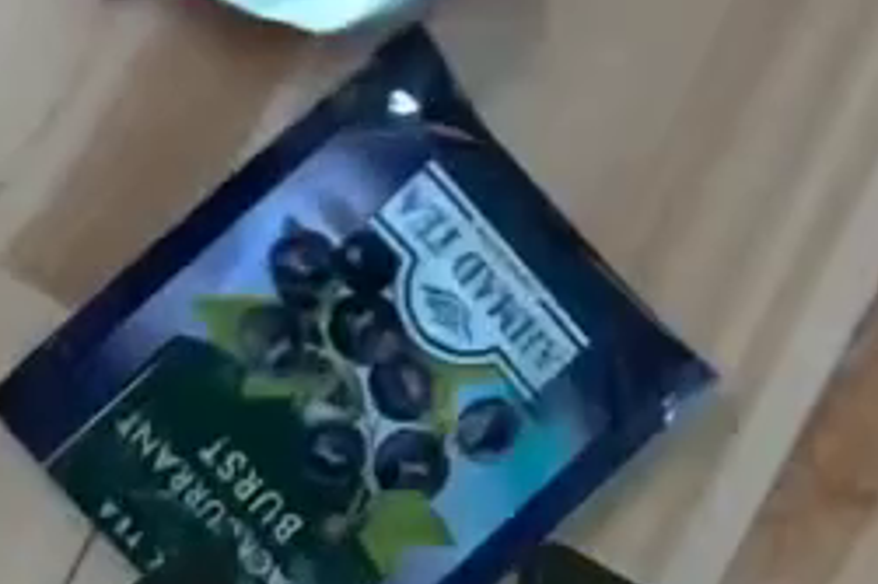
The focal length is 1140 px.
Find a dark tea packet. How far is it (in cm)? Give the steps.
Location: (344, 393)
Edges: (213, 519), (550, 205)
Size in the image = sqrt((550 - 213)^2 + (519 - 205)^2) = 461 px
Physical size ≈ 6.2 cm
Depth = focal length * physical size / size in the image = 1140 * 6.2 / 461 = 15.3 cm
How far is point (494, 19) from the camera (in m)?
0.154
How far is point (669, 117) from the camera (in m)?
0.156
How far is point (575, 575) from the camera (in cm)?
9.8
